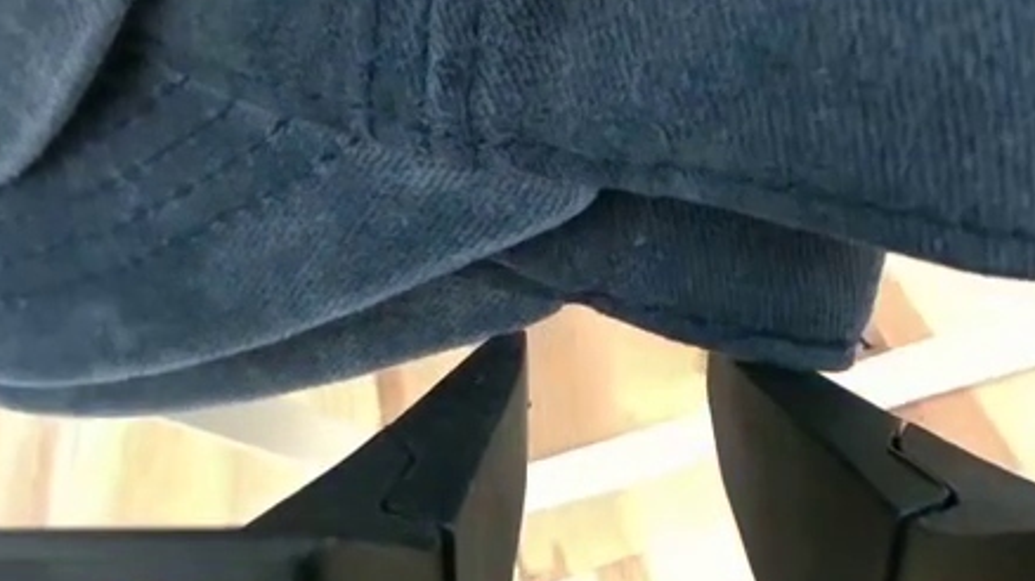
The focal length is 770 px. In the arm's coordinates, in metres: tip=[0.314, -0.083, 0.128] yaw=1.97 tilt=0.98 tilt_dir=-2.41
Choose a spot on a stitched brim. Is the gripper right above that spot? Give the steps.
Stitched brim: at (211, 223)
Going straight down, the gripper lands at: (635, 369)
Gap right in the picture ≈ -0.038 m
Gap up in the picture ≈ 0.011 m
Picture right, in the arm's axes = (cos(yaw), sin(yaw)) = (cos(1.97), sin(1.97)) = (-0.389, 0.921)
Picture up, in the arm's axes = (-sin(yaw), cos(yaw)) = (-0.921, -0.389)
Move = gap right × picture right + gap up × picture up = -0.038 × (-0.389, 0.921) + 0.011 × (-0.921, -0.389) = (0.005, -0.039) m
New position = tip + move = (0.314, -0.083) + (0.005, -0.039) = (0.319, -0.122) m
Distance to move = √(0.005² + (-0.039)²) = 0.039 m
Lined up (within 0.02 m)? 0.039 ≥ 0.02, so no
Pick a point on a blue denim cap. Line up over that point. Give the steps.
Blue denim cap: at (263, 69)
Going straight down, the gripper lands at: (635, 369)
Gap right in the picture ≈ -0.020 m
Gap up in the picture ≈ 0.018 m
Picture right, in the arm's axes = (cos(yaw), sin(yaw)) = (cos(1.97), sin(1.97)) = (-0.389, 0.921)
Picture up, in the arm's axes = (-sin(yaw), cos(yaw)) = (-0.921, -0.389)
Move = gap right × picture right + gap up × picture up = -0.020 × (-0.389, 0.921) + 0.018 × (-0.921, -0.389) = (-0.009, -0.025) m
New position = tip + move = (0.314, -0.083) + (-0.009, -0.025) = (0.305, -0.108) m
Distance to move = √((-0.009)² + (-0.025)²) = 0.027 m
Lined up before the move (within 0.02 m)? 0.027 ≥ 0.02, so no
